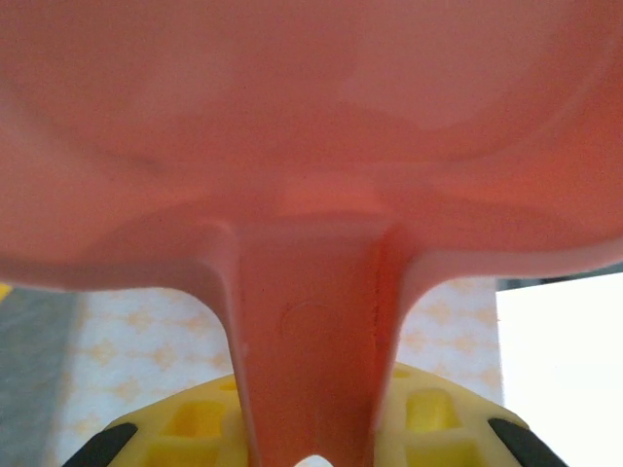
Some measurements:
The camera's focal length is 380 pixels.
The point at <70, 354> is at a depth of seven hundred seventy-six millimetres.
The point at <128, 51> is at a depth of seventy-two millimetres.
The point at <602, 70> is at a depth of seventy millimetres.
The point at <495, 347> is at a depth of eight hundred seventy-seven millimetres.
